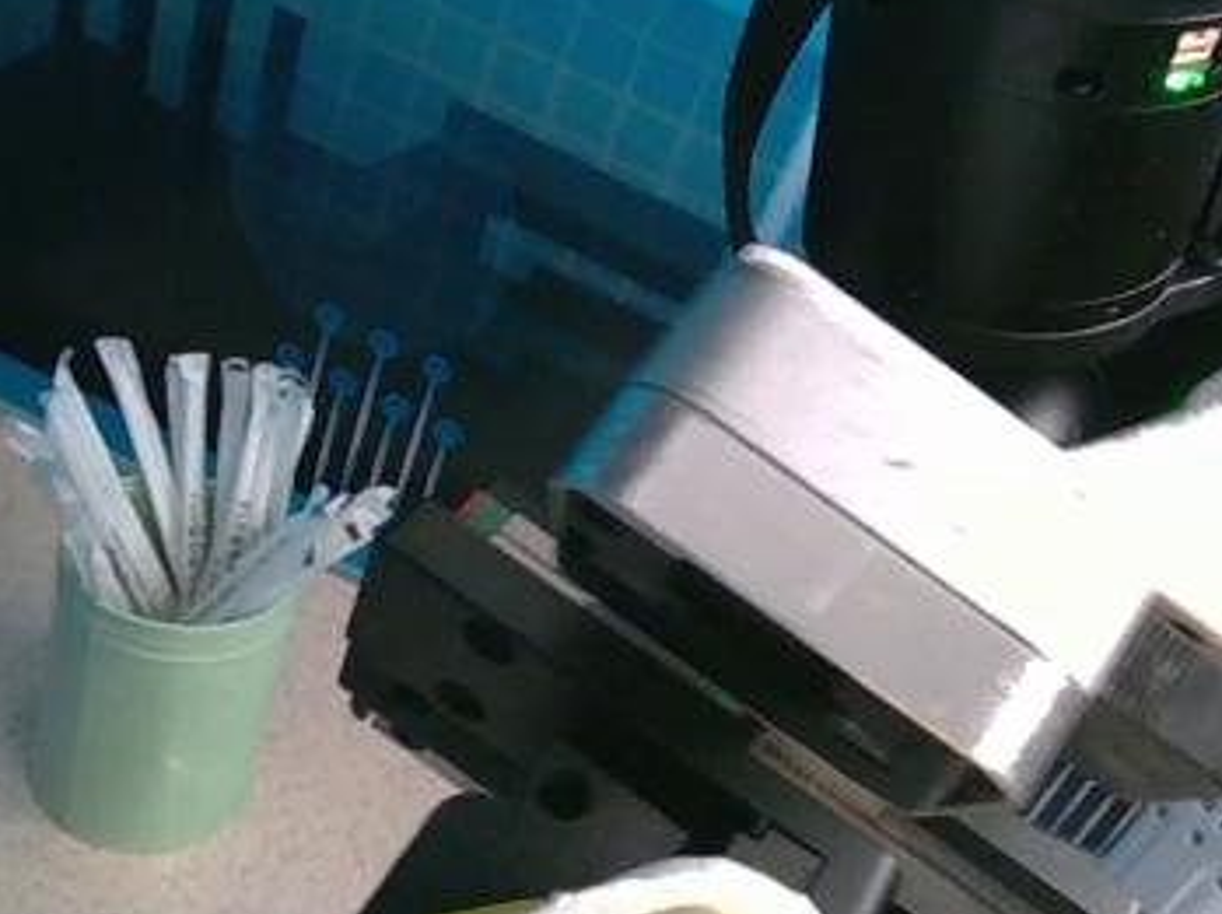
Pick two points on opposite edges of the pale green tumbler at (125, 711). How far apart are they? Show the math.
Real size ≈ 10.0 cm
Edges: (39, 698), (263, 733)
Size in the image = sqrt((263 - 39)^2 + (733 - 698)^2) = 227 px
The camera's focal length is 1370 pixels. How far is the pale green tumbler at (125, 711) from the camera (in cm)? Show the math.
Distance = focal length * real size / size in the image = 1370 * 10.0 / 227 = 60.4 cm
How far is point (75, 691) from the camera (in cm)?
60.8
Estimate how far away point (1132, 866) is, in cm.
51.0
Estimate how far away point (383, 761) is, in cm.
77.1
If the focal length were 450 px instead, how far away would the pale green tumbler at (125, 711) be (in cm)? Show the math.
Distance = focal length * real size / size in the image = 450 * 10.0 / 227 = 19.8 cm
